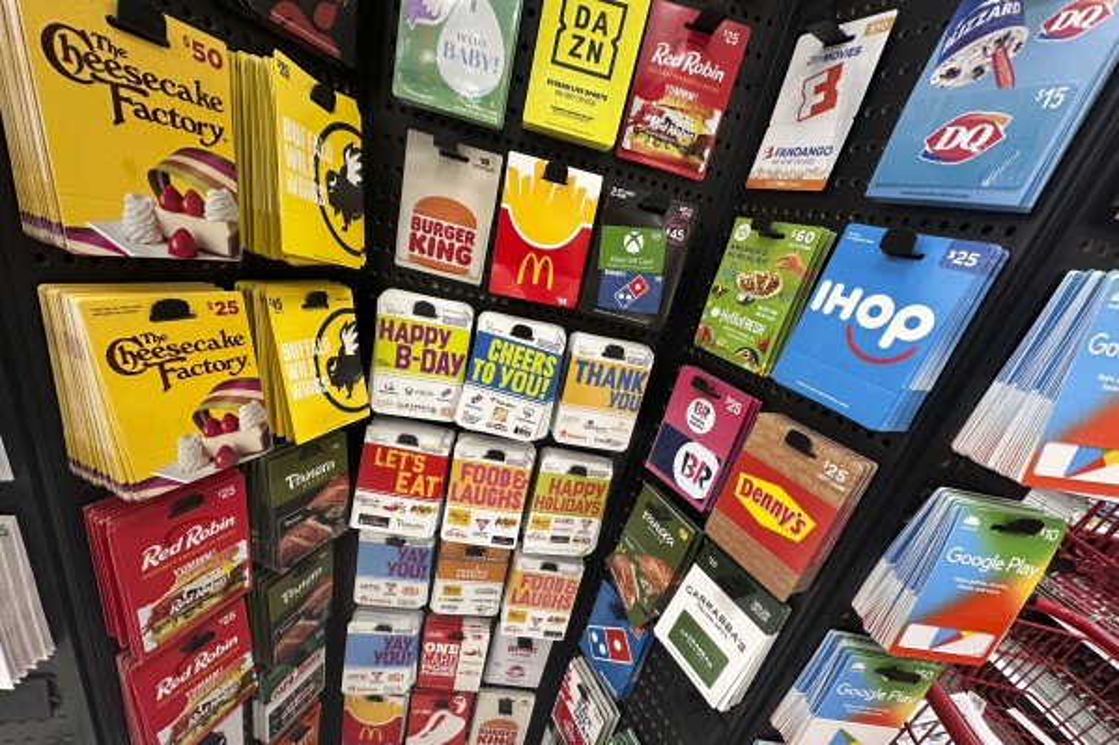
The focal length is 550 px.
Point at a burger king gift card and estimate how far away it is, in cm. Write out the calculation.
Location: (445, 208)
Edges: (447, 142), (447, 277)
Span in the image = 277 - 142 = 135 px
Actual span ≈ 11.8 cm
Depth = focal length × actual span / span in the image = 550 × 11.8 / 135 = 48.1 cm
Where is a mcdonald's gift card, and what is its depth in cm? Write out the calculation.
Location: (542, 232)
Edges: (535, 301), (546, 163)
Span in the image = √((546 - 535)² + (301 - 163)²) = 138 px
Actual span ≈ 12.3 cm
Depth = focal length × actual span / span in the image = 550 × 12.3 / 138 = 49.0 cm
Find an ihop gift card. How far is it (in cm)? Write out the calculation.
Location: (886, 323)
Edges: (811, 398), (968, 241)
Span in the image = √((968 - 811)² + (398 - 241)²) = 222 px
Actual span ≈ 14.3 cm
Depth = focal length × actual span / span in the image = 550 × 14.3 / 222 = 35.4 cm
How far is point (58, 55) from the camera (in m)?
0.275
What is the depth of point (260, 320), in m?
0.397
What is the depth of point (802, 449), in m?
0.409
